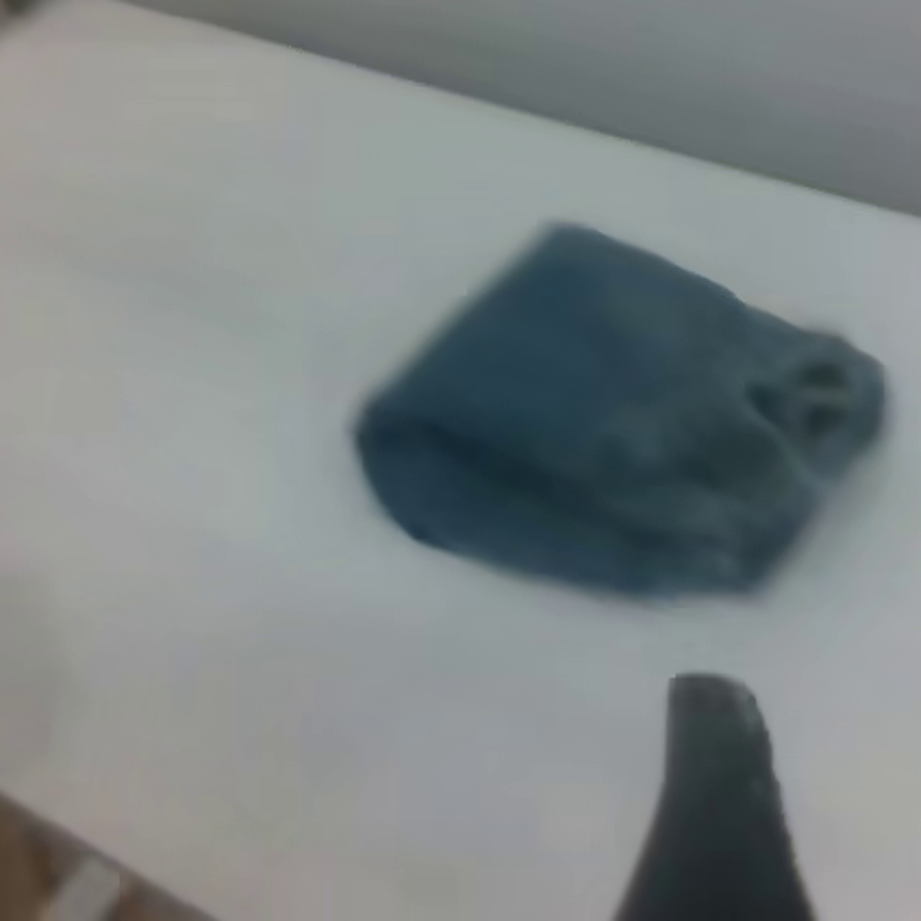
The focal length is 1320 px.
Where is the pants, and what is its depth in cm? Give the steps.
Pixel: (600, 422)
Edge pixels: (423, 346), (810, 520)
Size in the image = sqrt((810 - 423)**2 + (520 - 346)**2) = 424 px
True size ~ 23.3 cm
Depth = focal length * true size / size in the image = 1320 * 23.3 / 424 = 72.5 cm
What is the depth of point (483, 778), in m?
0.612
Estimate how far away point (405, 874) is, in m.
0.582
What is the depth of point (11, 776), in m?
0.620
